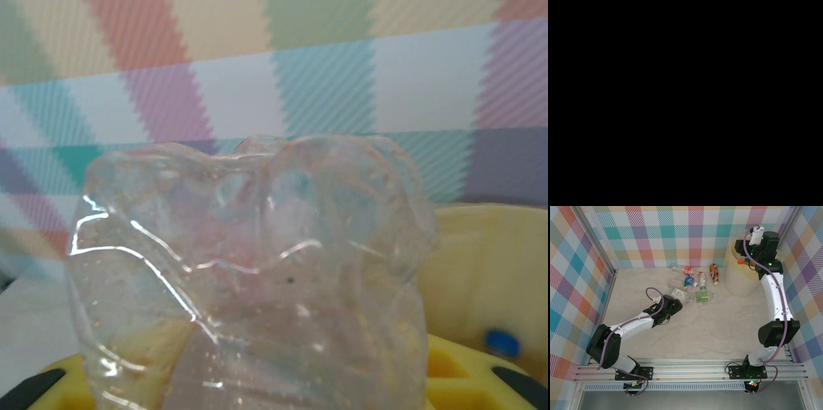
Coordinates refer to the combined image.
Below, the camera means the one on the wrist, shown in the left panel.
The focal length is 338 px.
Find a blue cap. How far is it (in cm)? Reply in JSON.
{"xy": [502, 342], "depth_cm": 33.9}
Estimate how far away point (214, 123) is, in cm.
37.2
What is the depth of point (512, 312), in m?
0.33
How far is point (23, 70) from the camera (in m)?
0.40
